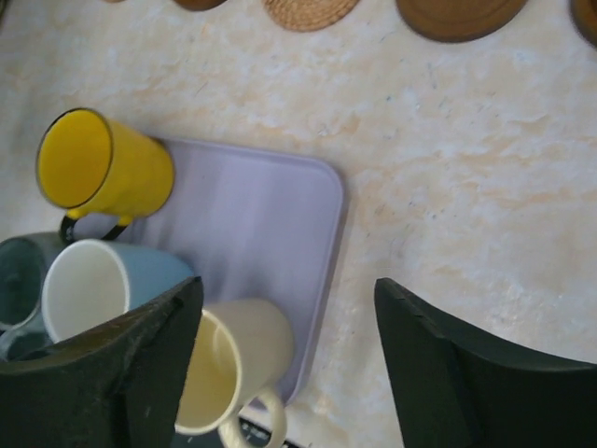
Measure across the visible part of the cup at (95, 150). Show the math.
Real span: about 11.1 cm
Edge pixels: (77, 108), (127, 224)
Apparent span = sqrt((127 - 77)^2 + (224 - 108)^2) = 126 px
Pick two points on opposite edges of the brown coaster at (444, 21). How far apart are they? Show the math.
Real span: about 7.9 cm
Edge pixels: (405, 21), (508, 21)
Apparent span = 508 - 405 = 103 px
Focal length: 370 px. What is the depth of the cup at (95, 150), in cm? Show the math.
Distance from the camera = focal length * real span / apparent span = 370 * 11.1 / 126 = 32.6 cm
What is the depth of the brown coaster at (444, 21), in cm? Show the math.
Distance from the camera = focal length * real span / apparent span = 370 * 7.9 / 103 = 28.4 cm
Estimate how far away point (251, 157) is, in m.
0.348
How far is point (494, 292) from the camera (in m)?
0.272
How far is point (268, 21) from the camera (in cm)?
35.9
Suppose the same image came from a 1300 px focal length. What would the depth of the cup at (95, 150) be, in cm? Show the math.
Distance from the camera = focal length * real span / apparent span = 1300 * 11.1 / 126 = 114.5 cm
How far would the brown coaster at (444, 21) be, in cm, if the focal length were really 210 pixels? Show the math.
Distance from the camera = focal length * real span / apparent span = 210 * 7.9 / 103 = 16.1 cm
